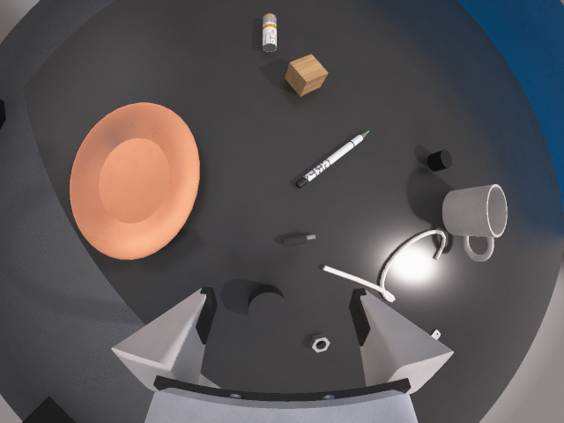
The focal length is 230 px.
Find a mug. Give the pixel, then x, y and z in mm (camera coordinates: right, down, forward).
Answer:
(473, 216), at (241, 6, 212)

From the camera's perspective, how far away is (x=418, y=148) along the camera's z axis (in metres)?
0.266

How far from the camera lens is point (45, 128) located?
0.186 metres

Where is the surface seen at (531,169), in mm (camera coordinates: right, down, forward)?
(715, -120, 347)

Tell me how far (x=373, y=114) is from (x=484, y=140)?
0.924 feet

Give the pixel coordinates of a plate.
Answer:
(135,181)

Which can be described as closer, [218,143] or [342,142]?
[218,143]

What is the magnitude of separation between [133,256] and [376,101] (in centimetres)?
34.4

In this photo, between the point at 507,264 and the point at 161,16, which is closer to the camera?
the point at 161,16

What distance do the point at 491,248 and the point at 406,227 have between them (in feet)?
0.433

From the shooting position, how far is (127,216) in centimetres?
20.5

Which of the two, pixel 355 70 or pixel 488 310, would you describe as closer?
pixel 355 70

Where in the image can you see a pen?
[330, 160]

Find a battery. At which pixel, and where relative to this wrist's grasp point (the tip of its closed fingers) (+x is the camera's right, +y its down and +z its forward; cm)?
[270,33], offset (-1.6, -28.0, 9.2)

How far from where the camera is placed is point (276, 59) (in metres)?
0.241

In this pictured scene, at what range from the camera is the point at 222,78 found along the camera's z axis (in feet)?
0.754

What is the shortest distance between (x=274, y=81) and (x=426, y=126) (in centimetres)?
23.0

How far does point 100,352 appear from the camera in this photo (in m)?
0.864

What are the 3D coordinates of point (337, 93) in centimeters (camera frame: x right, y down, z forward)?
(7.0, -14.8, 25.1)

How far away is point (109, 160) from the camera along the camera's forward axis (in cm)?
20.2

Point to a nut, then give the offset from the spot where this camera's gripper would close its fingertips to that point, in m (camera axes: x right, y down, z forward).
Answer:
(321,345), offset (0.046, 0.105, 0.101)

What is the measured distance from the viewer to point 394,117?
0.861 feet

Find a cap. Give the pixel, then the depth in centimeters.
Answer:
(440,160), 24.3 centimeters
